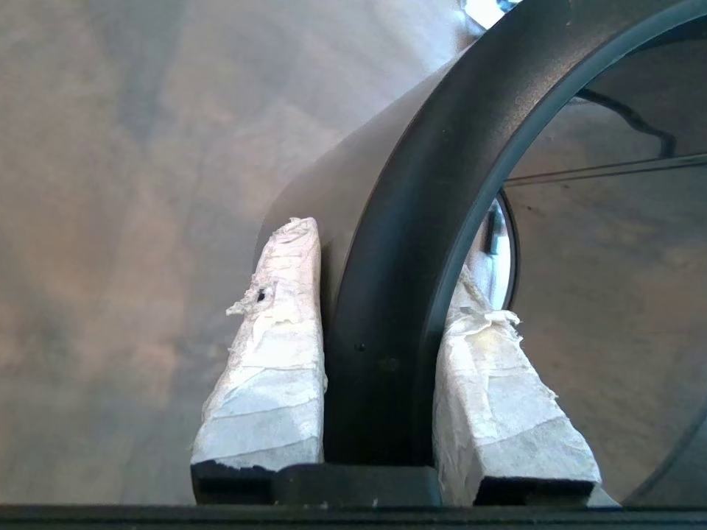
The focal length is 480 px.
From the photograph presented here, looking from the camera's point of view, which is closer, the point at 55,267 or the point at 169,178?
the point at 55,267

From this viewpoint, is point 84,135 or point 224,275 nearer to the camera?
point 84,135

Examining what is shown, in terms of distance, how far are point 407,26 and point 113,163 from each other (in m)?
0.69

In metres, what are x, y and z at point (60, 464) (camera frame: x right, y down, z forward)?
(-0.341, 0.232, 0.528)

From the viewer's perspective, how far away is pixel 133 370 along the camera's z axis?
0.60m

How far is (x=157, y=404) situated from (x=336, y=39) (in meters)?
0.69

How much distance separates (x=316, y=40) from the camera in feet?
2.72

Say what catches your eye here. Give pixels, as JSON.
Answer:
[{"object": "black ring", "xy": [442, 169]}]

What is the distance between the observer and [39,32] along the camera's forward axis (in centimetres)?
52.6

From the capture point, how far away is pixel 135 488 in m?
0.60

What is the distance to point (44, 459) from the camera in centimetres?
51.5

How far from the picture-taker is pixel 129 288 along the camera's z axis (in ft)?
1.96

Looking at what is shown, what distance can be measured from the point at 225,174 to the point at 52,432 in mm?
408

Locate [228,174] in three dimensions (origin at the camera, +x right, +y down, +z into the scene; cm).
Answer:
(-19.1, -13.7, 71.2)

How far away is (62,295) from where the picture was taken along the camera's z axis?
1.745ft

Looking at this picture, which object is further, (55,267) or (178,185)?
(178,185)

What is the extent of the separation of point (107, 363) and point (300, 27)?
615 millimetres

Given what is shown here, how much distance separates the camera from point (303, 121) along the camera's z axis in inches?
32.00
